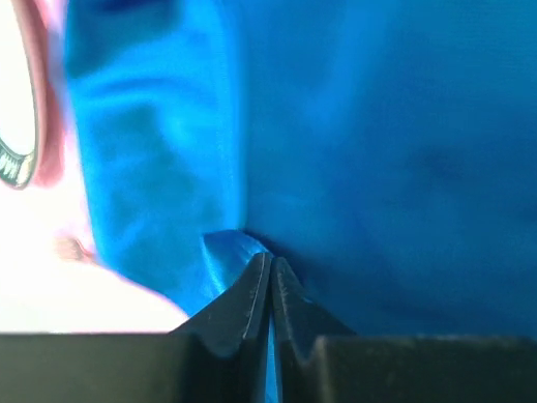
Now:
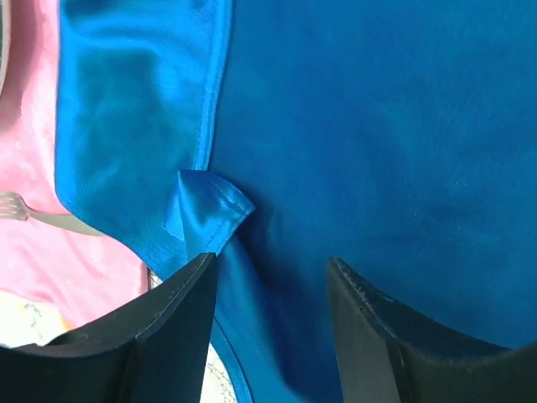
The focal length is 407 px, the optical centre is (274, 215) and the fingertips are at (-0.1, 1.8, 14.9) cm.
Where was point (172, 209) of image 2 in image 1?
[201, 262]
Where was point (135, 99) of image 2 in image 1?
[147, 155]
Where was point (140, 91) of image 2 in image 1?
[151, 146]
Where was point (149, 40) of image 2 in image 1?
[152, 92]
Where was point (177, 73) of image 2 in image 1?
[186, 122]
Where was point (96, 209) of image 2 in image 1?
[131, 264]
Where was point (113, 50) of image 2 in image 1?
[118, 107]
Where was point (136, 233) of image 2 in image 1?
[174, 285]
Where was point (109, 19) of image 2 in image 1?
[110, 73]
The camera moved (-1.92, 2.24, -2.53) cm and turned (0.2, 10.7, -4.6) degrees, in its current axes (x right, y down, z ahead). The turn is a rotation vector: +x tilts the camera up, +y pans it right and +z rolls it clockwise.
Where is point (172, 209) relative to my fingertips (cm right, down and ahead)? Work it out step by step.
In image 1: (201, 262)
Lens distortion: small
With the camera's turn undone = (201, 262) rotated by (-0.2, -10.7, 4.6) degrees = (115, 257)
Disparity in x = 115 - 172 = -57 px
Pixels from centre = 115 - 274 = -159 px
Depth = (focal length × move right - pixels from centre × move ahead) / disparity = (407 × (-1.92) - (-159) × (-2.53)) / (-57) = (-781.44 - 402.27) / (-57) = -1183.71 / (-57) = 20.8 cm
Right of the camera = (x - centre x) × depth / focal length = (172 - 274) × 20.8 / 407 = -5.2 cm
Down from the camera = (y - centre y) × depth / focal length = (209 - 215) × 20.8 / 407 = -0.3 cm
From the fingertips = (right, down, depth) - fingertips = (-5.2, -0.3, 20.8) - (-0.1, 1.8, 14.9) = (-5.1, -2.1, 5.9) cm
Would the fingertips close on that exact spot? no
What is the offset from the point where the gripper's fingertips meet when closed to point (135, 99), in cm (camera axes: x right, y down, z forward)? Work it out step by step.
In image 1: (147, 155)
Lens distortion: small
With the camera's turn undone = (147, 155) rotated by (-0.2, -10.7, 4.6) degrees = (63, 138)
Disparity in x = 63 - 135 = -72 px
Pixels from centre = 63 - 274 = -211 px
Depth = (focal length × move right - pixels from centre × move ahead) / disparity = (407 × (-1.92) - (-211) × (-2.53)) / (-72) = (-781.44 - 533.83) / (-72) = -1315.27 / (-72) = 18.3 cm
Right of the camera = (x - centre x) × depth / focal length = (135 - 274) × 18.3 / 407 = -6.2 cm
Down from the camera = (y - centre y) × depth / focal length = (99 - 215) × 18.3 / 407 = -5.2 cm
From the fingertips = (right, down, depth) - fingertips = (-6.2, -5.2, 18.3) - (-0.1, 1.8, 14.9) = (-6.1, -7.0, 3.4) cm
Would the fingertips close on that exact spot? no
